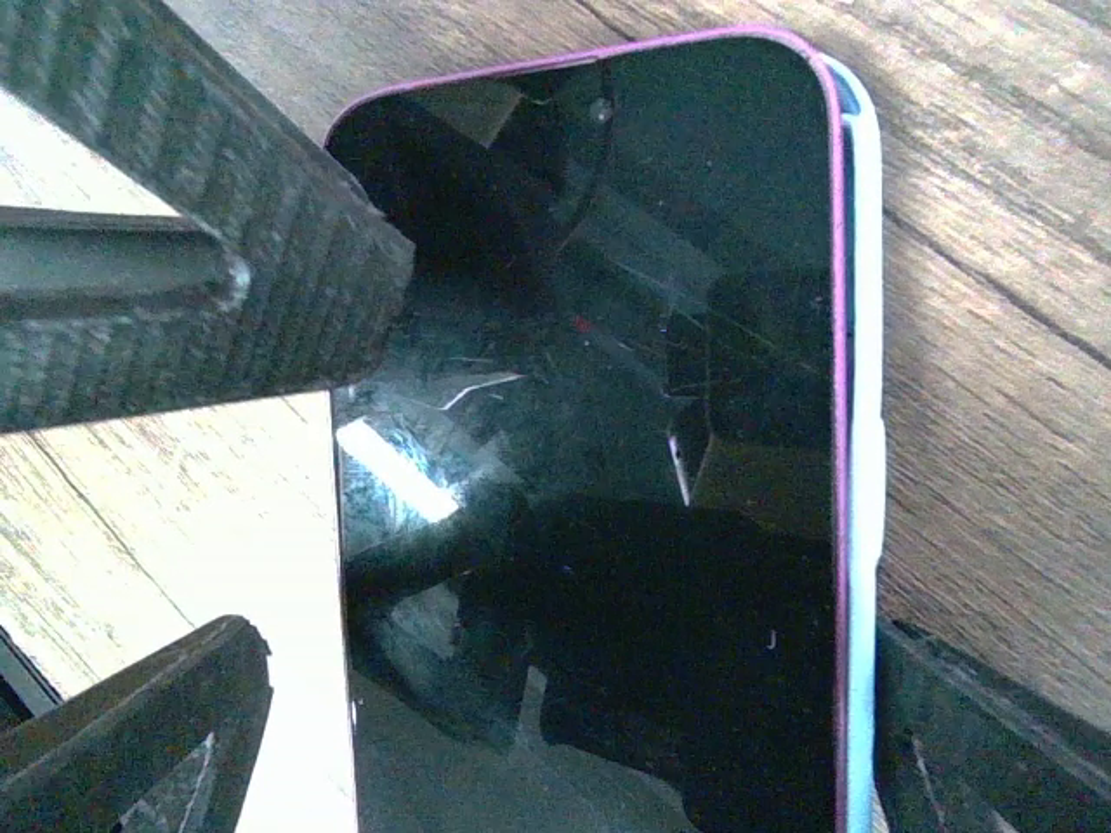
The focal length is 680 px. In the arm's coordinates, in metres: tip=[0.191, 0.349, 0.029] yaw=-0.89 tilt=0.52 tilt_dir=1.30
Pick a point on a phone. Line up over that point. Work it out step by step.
Phone: at (611, 481)
Going straight down, the gripper lands at: (563, 660)
Error right in the picture ≈ 0.008 m
Error up in the picture ≈ 0.026 m
Picture right, in the arm's axes = (cos(yaw), sin(yaw)) = (cos(-0.89), sin(-0.89)) = (0.629, -0.777)
Picture up, in the arm's axes = (-sin(yaw), cos(yaw)) = (0.777, 0.629)
Move = error right × picture right + error up × picture up = 0.008 × (0.629, -0.777) + 0.026 × (0.777, 0.629) = (0.025, 0.010) m
Target = tip + move = (0.191, 0.349) + (0.025, 0.010) = (0.216, 0.359) m
Distance to move = √(0.025² + 0.010²) = 0.027 m
Already lined up (within 0.02 m)? 0.027 ≥ 0.02, so no
